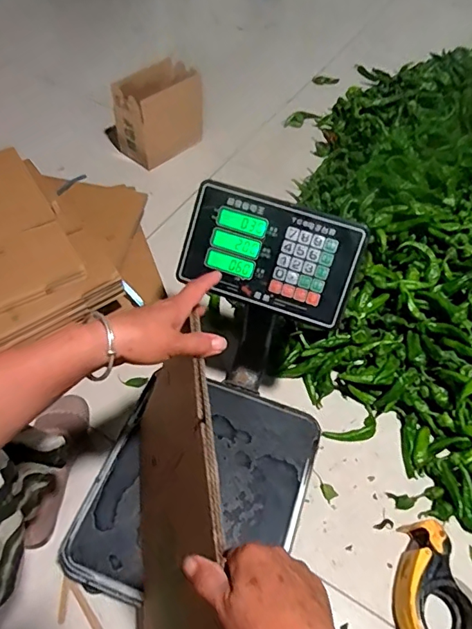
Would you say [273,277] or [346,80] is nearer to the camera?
[273,277]

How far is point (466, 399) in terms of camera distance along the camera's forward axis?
80.9cm

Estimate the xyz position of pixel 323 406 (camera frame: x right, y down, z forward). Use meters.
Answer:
(0.164, 0.172, 0.911)

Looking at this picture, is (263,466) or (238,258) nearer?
(238,258)

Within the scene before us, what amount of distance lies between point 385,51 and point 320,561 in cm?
171.2

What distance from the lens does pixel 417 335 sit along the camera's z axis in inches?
34.87

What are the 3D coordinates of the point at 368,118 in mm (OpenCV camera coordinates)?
(336, -500, 1232)

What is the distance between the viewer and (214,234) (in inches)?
26.43

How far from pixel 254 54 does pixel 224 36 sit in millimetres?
129

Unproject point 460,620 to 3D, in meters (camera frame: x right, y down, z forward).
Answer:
(0.326, 0.446, 0.706)

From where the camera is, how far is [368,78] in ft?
5.164

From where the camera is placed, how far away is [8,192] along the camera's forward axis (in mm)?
914

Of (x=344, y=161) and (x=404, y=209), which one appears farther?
(x=344, y=161)

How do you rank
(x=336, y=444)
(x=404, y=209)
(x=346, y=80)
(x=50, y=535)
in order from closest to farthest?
(x=50, y=535)
(x=336, y=444)
(x=404, y=209)
(x=346, y=80)

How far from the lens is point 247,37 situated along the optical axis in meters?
1.738

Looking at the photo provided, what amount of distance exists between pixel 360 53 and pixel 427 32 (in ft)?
1.026

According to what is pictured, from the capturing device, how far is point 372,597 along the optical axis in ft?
2.370

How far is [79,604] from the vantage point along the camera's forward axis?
0.699m

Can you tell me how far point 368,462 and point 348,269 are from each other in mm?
384

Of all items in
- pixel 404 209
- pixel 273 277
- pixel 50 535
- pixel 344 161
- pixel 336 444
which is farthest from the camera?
pixel 344 161

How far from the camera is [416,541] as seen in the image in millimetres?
765

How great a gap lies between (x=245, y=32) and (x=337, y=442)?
1.539 m

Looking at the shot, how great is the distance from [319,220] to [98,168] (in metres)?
0.785
